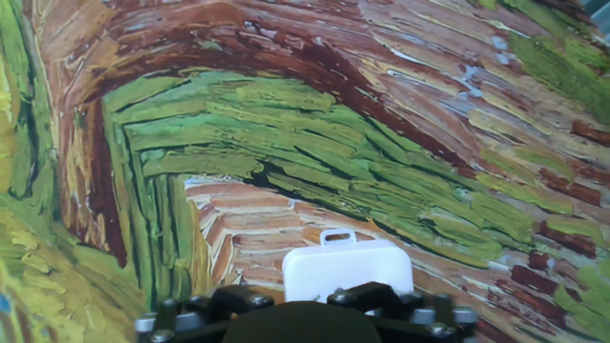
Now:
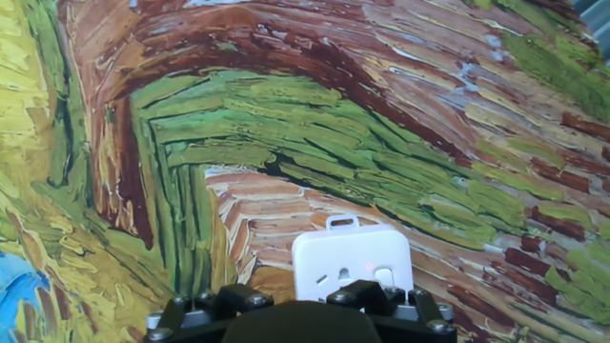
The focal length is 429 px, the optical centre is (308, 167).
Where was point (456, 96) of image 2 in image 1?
[459, 102]
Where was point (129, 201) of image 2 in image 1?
[100, 214]
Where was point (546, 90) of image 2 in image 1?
[555, 96]
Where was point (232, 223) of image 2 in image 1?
[214, 239]
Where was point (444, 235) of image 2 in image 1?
[447, 252]
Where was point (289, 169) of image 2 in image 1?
[278, 179]
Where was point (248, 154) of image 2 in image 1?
[233, 163]
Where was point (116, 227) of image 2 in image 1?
[86, 243]
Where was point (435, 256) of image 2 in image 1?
[436, 275]
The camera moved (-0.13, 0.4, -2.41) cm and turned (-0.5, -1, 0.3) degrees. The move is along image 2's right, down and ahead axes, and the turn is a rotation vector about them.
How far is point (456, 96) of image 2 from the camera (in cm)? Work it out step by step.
Match in image 1: (459, 102)
Lens distortion: small
With the camera's turn undone = (459, 102) rotated by (0.5, 1, -0.3) degrees = (467, 97)
Parallax in x = 467 - 456 = 11 px
Pixels from centre = 467 - 308 = 159 px
Depth = (focal length · move right - pixels from centre · move ahead) / parallax = (429 · (-0.13) - 159 · (-2.41)) / 11 = (-55.77 - (-383.19)) / 11 = 327.42 / 11 = 29.8 cm
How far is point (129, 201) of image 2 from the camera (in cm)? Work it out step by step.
Match in image 1: (100, 214)
Lens distortion: small
With the camera's turn undone = (100, 214) rotated by (0.5, 1, -0.3) degrees = (110, 211)
Parallax in x = 110 - 129 = -19 px
Pixels from centre = 110 - 308 = -198 px
Depth = (focal length · move right - pixels from centre · move ahead) / parallax = (429 · (-0.13) - (-198) · (-2.41)) / (-19) = (-55.77 - 477.18) / (-19) = -532.95 / (-19) = 28.1 cm
